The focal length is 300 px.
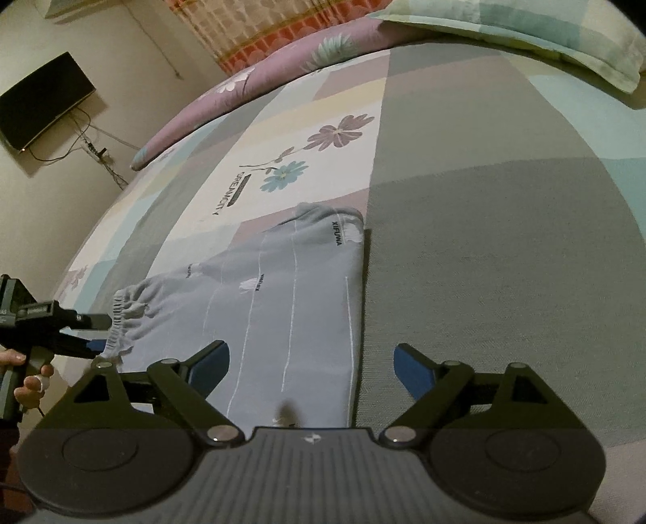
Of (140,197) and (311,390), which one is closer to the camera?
(311,390)

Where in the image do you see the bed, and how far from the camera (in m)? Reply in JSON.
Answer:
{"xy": [505, 242], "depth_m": 0.176}

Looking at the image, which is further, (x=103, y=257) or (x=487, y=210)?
(x=103, y=257)

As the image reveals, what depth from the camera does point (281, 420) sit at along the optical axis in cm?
17.9

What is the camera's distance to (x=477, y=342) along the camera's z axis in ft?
0.494

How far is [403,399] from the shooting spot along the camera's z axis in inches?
6.05

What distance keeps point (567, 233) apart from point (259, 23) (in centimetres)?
267.7

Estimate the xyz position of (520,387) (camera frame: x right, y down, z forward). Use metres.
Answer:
(0.062, 0.034, 0.070)

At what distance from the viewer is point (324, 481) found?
0.043 meters

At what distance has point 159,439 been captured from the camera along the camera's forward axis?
49 mm

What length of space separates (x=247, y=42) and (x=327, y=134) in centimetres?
239.5

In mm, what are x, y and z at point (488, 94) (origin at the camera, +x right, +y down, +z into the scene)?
(236, -248, 301)

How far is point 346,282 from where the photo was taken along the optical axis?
222 millimetres

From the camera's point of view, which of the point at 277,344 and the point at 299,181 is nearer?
the point at 277,344

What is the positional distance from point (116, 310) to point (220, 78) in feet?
9.299

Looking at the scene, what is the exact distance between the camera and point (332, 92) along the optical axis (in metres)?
0.552

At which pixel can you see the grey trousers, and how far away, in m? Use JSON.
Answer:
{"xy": [283, 298], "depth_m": 0.242}

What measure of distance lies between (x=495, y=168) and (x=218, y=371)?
26.6 cm

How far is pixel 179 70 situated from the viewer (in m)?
2.036
